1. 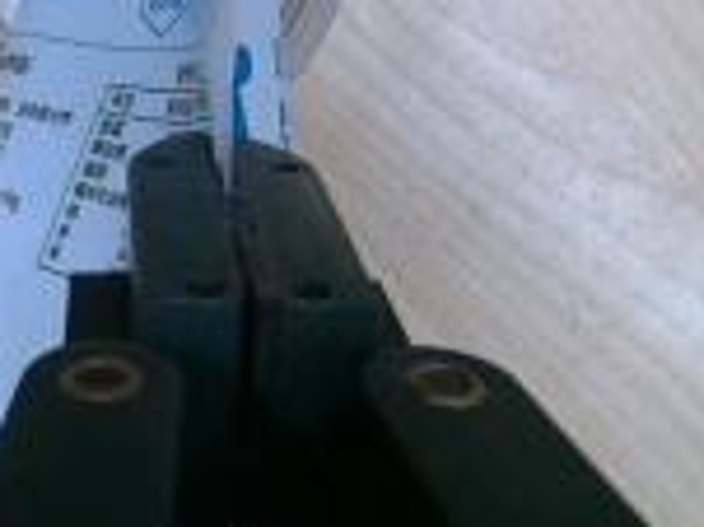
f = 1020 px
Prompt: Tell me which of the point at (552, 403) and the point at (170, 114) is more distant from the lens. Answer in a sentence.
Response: I think the point at (552, 403).

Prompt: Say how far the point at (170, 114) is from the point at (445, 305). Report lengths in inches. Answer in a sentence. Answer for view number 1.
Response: That's roughly 7 inches.

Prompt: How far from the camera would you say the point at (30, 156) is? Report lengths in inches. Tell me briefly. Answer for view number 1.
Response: 5 inches, roughly.

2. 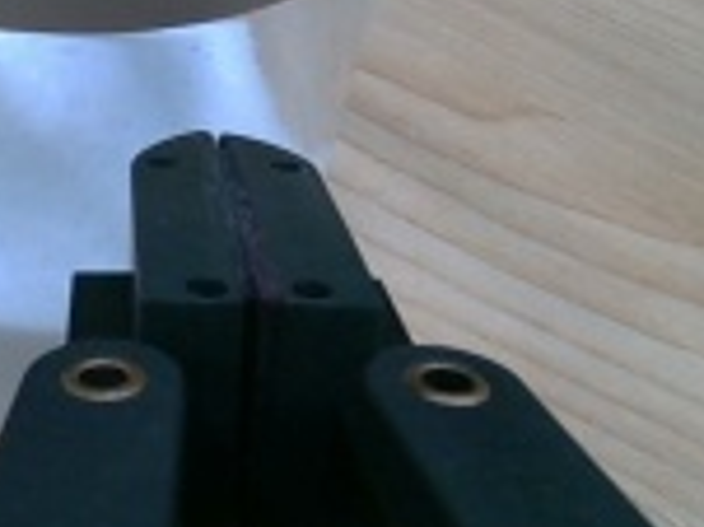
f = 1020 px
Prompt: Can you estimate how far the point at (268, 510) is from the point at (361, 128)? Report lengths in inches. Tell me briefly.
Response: Around 5 inches.

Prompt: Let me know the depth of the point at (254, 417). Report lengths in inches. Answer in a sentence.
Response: It's roughly 3 inches from the lens.

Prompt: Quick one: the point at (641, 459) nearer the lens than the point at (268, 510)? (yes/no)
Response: no

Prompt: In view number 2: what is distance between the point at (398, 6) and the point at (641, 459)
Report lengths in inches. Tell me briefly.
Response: Approximately 4 inches.

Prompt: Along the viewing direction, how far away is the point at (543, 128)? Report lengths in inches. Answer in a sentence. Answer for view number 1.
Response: Its depth is about 12 inches.

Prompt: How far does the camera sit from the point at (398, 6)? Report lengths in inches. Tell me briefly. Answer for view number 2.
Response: About 9 inches.

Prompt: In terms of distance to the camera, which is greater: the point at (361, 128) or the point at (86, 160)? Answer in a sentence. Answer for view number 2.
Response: The point at (361, 128), it's more distant.

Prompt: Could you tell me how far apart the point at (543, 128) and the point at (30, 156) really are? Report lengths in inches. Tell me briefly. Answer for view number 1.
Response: 8 inches or so.

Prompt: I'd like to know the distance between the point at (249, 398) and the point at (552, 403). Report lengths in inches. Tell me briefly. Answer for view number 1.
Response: About 9 inches.

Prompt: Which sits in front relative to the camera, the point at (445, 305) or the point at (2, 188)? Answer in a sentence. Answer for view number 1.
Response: Pretty sure it's the point at (2, 188).

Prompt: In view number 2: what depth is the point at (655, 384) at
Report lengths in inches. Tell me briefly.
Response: Depth: 7 inches.

